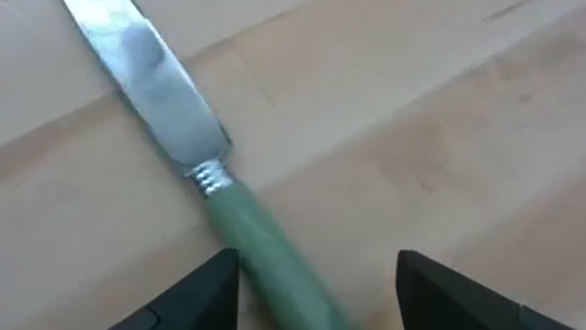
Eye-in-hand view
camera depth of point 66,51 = 13.2 centimeters
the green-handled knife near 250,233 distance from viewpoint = 11.4 centimeters
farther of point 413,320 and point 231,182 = point 231,182
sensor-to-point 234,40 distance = 14.1 centimeters
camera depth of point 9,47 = 13.0 centimeters
